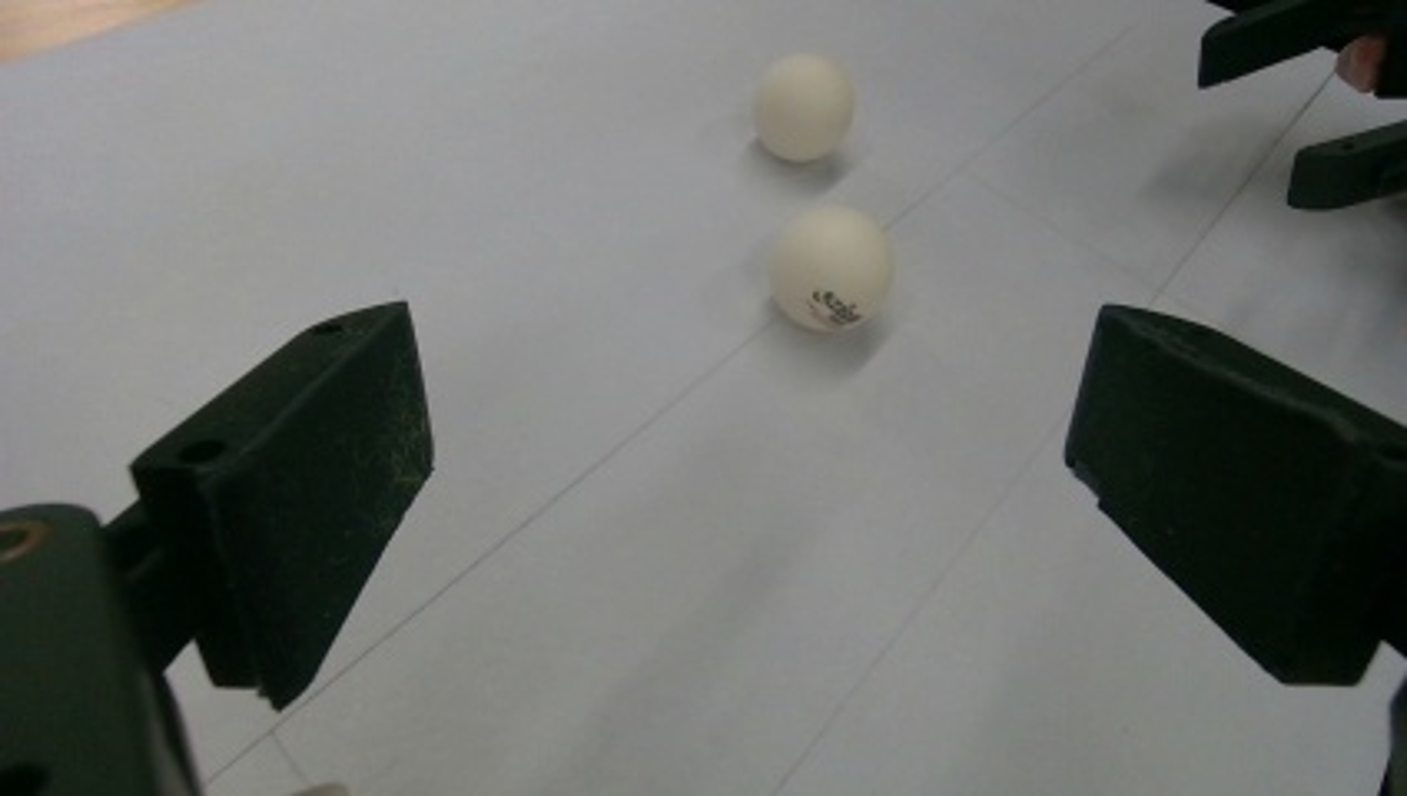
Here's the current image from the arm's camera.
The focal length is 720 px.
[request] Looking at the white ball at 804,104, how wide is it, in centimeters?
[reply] The physical width of the white ball at 804,104 comes out to 3.8 centimeters.
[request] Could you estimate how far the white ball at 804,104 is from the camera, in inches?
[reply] The camera sees the white ball at 804,104 at a depth of 10.5 inches.
